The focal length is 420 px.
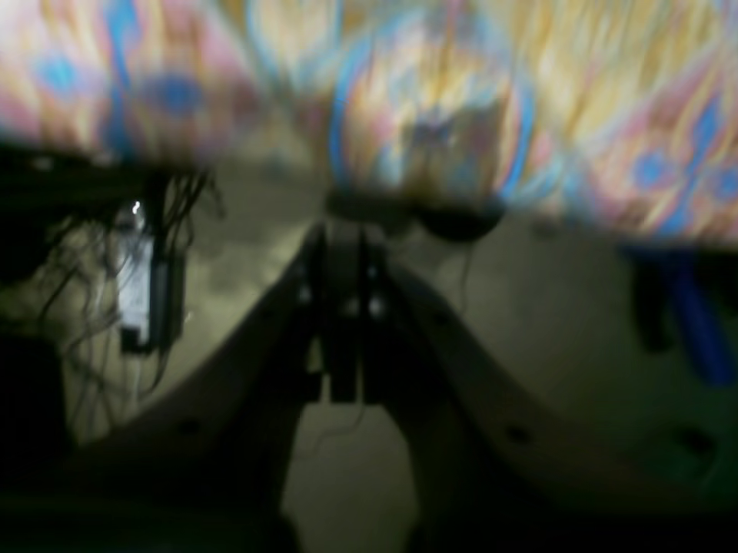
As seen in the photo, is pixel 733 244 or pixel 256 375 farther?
pixel 733 244

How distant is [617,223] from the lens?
0.204 metres

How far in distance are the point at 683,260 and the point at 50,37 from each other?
33.9cm

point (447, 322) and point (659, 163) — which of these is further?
point (659, 163)

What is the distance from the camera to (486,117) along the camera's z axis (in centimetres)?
18.2

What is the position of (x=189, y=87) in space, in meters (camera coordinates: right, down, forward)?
(-0.070, -0.074, 0.161)

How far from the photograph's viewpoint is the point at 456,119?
0.180 metres

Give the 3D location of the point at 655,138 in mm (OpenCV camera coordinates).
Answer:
(128, -62, 194)

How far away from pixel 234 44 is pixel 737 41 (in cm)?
21.5

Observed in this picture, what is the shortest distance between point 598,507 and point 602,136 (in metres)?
0.185

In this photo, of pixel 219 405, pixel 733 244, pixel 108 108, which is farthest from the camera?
pixel 733 244

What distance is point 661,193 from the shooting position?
0.200 meters

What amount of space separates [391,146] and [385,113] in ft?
0.044

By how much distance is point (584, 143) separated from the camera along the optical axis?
190 millimetres

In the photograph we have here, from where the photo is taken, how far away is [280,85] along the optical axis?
0.167m

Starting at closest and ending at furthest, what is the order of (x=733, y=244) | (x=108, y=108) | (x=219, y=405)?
(x=219, y=405) < (x=108, y=108) < (x=733, y=244)

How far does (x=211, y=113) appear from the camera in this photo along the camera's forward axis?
6.48 inches

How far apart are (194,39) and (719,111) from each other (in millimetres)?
228

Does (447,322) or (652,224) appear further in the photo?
(652,224)

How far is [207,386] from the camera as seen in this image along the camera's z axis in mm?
65

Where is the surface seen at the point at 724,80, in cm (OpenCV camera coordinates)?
(15.7, -8.7, 19.2)

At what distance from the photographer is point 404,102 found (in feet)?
0.576

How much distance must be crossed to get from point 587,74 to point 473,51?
0.051 m
